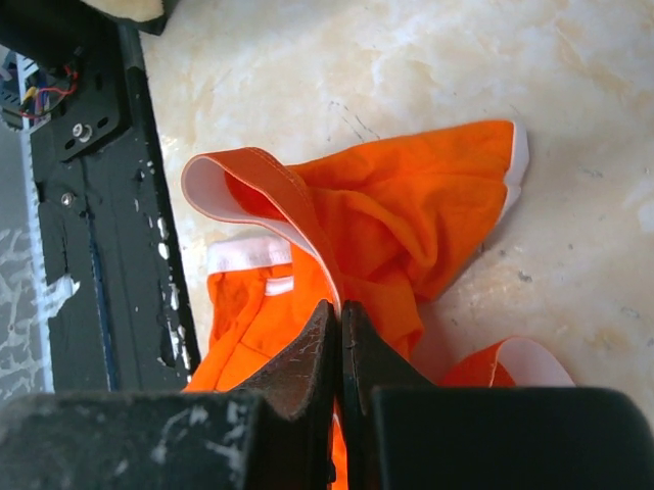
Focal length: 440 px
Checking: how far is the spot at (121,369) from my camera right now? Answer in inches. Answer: 11.5 in
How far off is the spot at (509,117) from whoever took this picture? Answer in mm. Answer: 204 mm
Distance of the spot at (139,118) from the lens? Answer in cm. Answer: 32.2 cm
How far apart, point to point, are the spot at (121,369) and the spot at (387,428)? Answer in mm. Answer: 300 mm
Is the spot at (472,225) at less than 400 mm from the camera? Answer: Yep
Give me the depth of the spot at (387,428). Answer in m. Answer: 0.033 m
